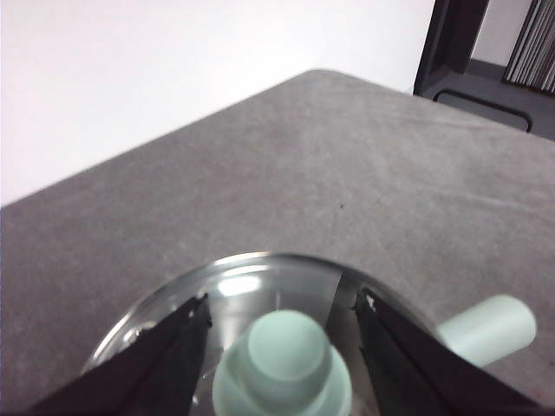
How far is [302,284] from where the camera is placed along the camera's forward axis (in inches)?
8.63

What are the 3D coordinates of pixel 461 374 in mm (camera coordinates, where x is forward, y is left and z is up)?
(75, -34, -32)

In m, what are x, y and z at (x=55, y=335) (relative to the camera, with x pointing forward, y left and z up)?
(0.328, 0.190, -0.106)

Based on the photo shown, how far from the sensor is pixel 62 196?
1.522ft

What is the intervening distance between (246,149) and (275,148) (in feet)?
0.135

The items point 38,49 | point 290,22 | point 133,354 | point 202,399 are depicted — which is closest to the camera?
point 133,354

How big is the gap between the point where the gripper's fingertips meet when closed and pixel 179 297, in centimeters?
9.5

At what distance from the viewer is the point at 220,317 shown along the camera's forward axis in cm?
21.3

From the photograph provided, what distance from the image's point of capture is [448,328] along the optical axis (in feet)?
0.715

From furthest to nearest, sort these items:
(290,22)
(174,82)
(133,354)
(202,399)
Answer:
(290,22)
(174,82)
(202,399)
(133,354)

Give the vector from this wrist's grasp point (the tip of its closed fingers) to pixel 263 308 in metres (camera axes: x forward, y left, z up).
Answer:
(0.095, 0.013, -0.026)

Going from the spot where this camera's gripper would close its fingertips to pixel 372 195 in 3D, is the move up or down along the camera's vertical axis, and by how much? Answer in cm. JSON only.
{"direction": "up", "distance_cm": 4.6}

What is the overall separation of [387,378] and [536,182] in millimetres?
551

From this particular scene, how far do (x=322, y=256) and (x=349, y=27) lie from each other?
2.048ft

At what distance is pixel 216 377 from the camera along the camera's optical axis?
14.6cm

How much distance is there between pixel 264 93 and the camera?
2.328 ft

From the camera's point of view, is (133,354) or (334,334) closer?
(133,354)

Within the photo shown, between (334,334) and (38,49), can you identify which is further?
(38,49)

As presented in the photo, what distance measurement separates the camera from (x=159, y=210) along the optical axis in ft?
1.488

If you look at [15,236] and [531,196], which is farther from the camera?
[531,196]

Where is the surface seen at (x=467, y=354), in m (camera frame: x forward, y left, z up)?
(0.214, -0.099, -0.079)

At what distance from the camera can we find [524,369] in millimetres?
332

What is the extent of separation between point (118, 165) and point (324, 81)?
1.413ft

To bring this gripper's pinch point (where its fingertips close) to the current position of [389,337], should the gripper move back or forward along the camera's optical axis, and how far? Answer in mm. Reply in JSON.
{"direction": "back", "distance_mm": 33}

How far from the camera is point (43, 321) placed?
33.7 centimetres

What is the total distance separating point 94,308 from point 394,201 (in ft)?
1.145

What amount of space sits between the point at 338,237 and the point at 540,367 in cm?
21.3
